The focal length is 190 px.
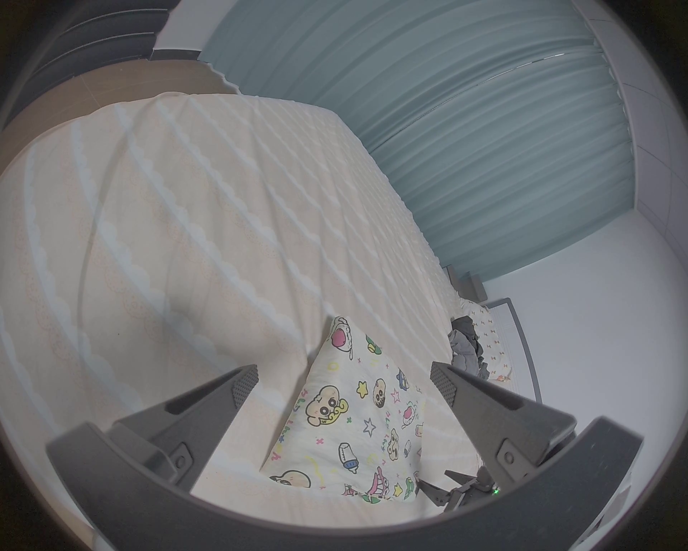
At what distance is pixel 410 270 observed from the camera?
66.1 cm

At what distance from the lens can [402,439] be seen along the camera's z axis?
0.241 m

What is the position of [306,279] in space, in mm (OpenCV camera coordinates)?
(-52, 6, 268)

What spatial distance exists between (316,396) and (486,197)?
5.455 feet

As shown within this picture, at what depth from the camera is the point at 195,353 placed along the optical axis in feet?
0.421

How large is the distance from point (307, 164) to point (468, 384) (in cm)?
47.0

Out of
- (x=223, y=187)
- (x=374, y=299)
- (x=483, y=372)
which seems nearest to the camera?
(x=223, y=187)

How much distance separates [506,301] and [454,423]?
1433 millimetres

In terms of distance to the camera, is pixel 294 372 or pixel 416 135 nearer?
pixel 294 372

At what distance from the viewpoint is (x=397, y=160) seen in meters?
1.143

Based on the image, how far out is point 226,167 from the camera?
220mm

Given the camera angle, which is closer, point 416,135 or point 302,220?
point 302,220

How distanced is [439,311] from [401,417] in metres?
0.603

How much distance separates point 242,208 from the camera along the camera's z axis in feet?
0.732

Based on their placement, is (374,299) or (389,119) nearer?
(374,299)

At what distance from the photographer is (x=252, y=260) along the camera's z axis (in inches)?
8.32

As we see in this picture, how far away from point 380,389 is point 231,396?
0.789ft

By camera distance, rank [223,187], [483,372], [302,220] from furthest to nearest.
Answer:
[483,372]
[302,220]
[223,187]

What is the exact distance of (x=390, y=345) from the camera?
37.5 centimetres

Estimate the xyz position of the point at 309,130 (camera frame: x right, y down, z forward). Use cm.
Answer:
(-10.6, -45.7, 48.5)

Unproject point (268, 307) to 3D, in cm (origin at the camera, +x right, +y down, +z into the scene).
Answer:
(-8.7, 3.7, 20.5)

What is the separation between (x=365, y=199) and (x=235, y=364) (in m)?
0.571

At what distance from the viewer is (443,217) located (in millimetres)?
1359
